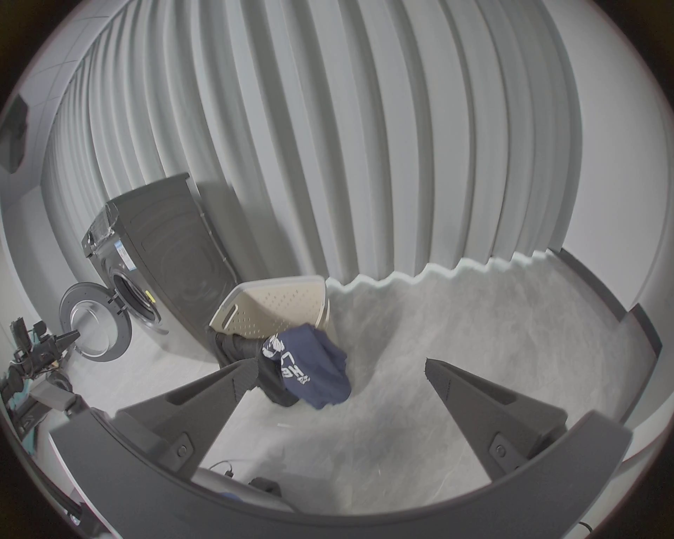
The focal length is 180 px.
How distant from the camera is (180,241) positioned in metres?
0.595

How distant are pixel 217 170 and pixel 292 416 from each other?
1.166 metres

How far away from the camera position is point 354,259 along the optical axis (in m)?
1.019

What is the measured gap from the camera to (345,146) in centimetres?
70.2

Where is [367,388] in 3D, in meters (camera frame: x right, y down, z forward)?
(0.107, 0.437, 0.591)

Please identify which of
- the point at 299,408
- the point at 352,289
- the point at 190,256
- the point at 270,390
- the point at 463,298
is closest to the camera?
the point at 270,390

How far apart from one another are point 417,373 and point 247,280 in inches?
40.53

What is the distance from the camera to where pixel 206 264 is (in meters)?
0.731

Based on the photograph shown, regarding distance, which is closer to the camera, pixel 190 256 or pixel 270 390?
pixel 270 390

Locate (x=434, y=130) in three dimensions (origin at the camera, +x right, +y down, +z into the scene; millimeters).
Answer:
(431, -617, 632)

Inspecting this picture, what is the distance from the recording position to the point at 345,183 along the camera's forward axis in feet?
2.620

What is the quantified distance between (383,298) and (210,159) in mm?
1169

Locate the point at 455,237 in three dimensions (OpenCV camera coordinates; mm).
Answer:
(633, -168, 868)

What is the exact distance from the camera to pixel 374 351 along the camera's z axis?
71.3 centimetres

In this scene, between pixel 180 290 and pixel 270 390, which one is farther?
pixel 180 290

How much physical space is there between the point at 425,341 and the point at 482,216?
2.384 ft

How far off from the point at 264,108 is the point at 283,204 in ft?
1.459

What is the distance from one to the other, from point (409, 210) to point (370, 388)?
0.784 meters

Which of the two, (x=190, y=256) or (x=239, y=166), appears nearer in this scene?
(x=190, y=256)

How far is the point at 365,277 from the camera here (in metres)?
1.088

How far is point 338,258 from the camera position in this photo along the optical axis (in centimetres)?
97.2

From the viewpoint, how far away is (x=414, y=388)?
54.9 cm

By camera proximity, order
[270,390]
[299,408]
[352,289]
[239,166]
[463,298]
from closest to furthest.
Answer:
1. [270,390]
2. [299,408]
3. [239,166]
4. [463,298]
5. [352,289]
